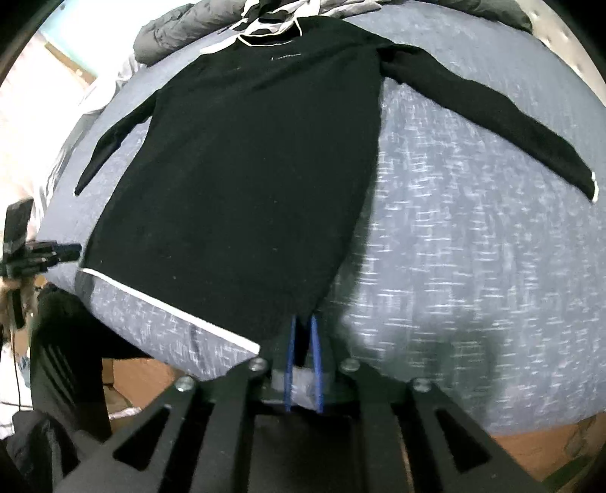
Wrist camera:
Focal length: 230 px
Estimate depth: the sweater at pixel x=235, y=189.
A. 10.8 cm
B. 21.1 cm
B

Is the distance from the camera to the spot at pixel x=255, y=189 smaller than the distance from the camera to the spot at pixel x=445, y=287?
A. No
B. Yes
A

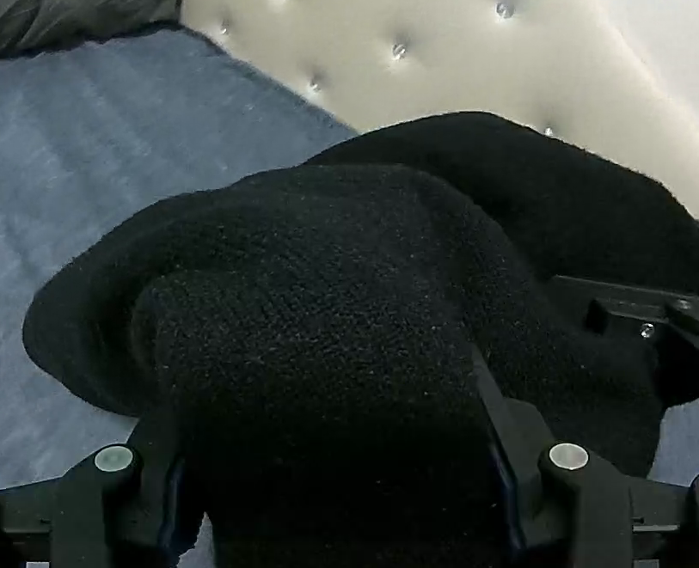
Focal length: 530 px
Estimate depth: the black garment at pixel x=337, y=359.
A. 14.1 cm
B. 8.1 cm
B

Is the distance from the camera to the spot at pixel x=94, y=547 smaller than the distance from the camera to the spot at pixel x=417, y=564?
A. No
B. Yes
B

